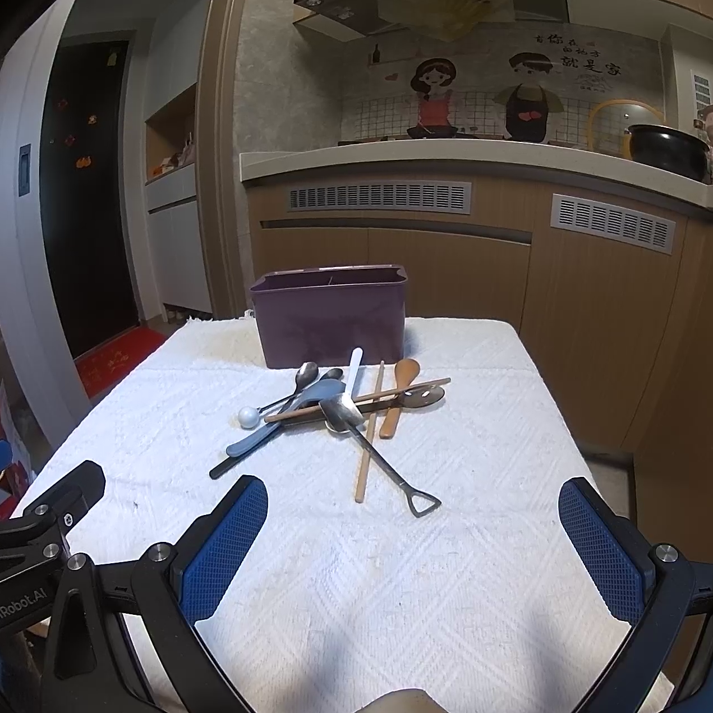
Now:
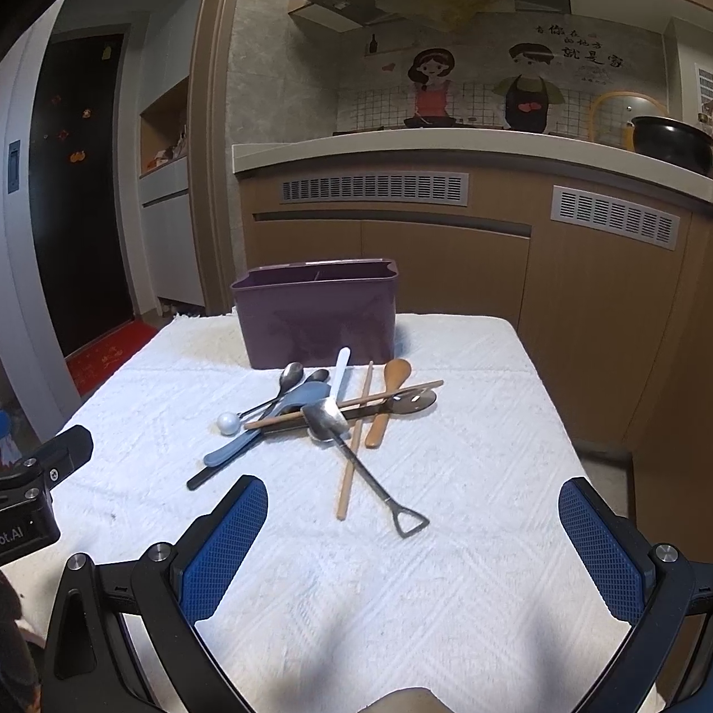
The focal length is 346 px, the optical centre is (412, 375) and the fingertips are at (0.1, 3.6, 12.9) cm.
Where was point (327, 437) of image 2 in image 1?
[344, 429]
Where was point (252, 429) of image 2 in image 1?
[272, 422]
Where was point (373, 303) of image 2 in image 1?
[383, 307]
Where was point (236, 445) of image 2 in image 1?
[257, 437]
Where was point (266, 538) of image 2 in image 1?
[290, 520]
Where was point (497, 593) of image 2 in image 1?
[505, 567]
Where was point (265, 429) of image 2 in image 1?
[284, 422]
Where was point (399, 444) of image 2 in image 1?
[411, 435]
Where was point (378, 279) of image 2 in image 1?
[388, 284]
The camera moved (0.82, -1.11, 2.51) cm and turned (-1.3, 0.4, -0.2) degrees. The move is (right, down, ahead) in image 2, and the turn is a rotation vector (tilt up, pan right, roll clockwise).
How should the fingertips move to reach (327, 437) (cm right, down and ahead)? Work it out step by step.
Match in image 1: (344, 429)
Lens distortion: too large to triangulate
Depth by eye ≈ 28.8 cm
Right of the camera ≈ -7.3 cm
Down from the camera ≈ 5.3 cm
Offset = (right, down, depth) − fingertips = (-7.3, 5.3, 28.8) − (0.1, 3.6, 12.9) = (-7.4, 1.7, 15.9) cm
Between the fingers? no
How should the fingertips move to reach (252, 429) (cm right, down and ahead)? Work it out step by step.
Match in image 1: (272, 422)
Lens distortion: too large to triangulate
Depth by eye ≈ 28.7 cm
Right of the camera ≈ -14.5 cm
Down from the camera ≈ 4.8 cm
Offset = (right, down, depth) − fingertips = (-14.5, 4.8, 28.7) − (0.1, 3.6, 12.9) = (-14.6, 1.2, 15.8) cm
Between the fingers? no
